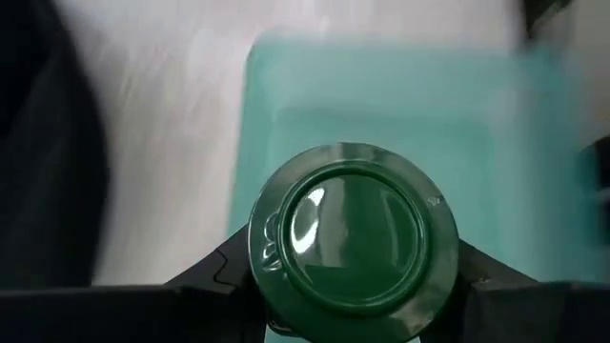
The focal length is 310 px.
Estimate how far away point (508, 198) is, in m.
0.243
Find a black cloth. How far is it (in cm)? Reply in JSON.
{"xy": [53, 167], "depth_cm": 19.6}
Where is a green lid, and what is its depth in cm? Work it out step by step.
Position in the image: (355, 233)
Edges: (249, 242), (457, 242)
Size in pixels = 457 - 249 = 208 px
True size ≈ 4.7 cm
Depth = focal length * true size / size in pixels = 310 * 4.7 / 208 = 7.0 cm
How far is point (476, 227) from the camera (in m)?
0.235
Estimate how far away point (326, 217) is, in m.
0.071
